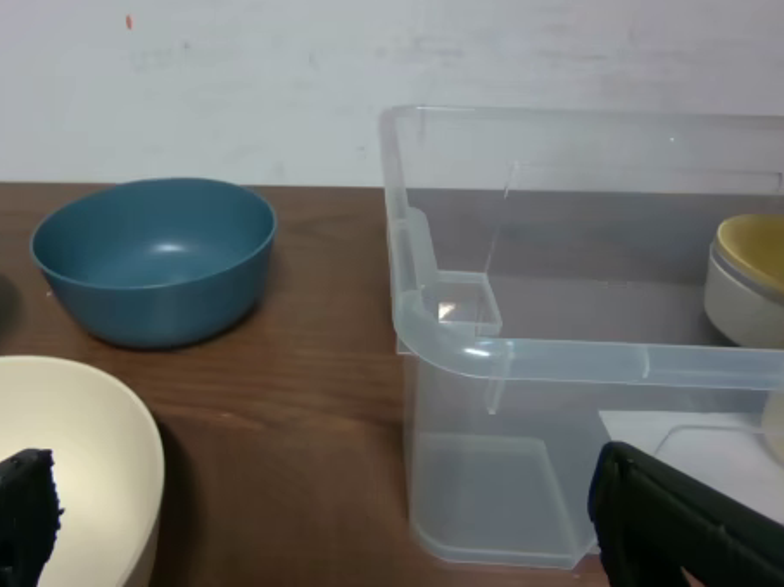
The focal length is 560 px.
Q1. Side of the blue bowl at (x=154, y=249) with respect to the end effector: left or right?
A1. Left, no doubt.

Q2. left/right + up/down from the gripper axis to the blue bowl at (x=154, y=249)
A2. It's 13.3 centimeters left and 11.6 centimeters down.

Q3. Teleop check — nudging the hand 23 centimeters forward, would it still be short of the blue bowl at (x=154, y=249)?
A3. yes

